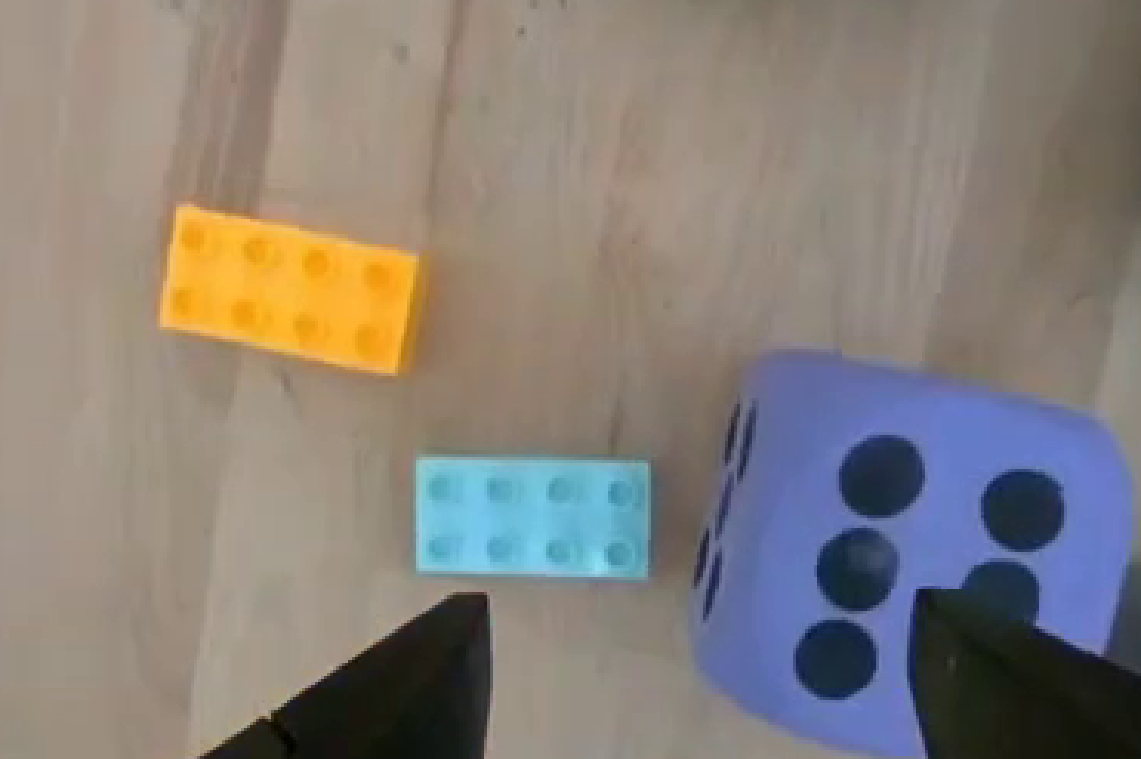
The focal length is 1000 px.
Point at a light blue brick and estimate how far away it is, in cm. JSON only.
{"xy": [538, 519], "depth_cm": 26.8}
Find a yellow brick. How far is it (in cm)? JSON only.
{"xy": [291, 291], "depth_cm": 25.3}
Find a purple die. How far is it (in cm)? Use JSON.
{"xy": [908, 522], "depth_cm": 19.7}
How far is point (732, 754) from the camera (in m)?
0.284
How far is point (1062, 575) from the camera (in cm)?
19.7
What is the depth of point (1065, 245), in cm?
26.6
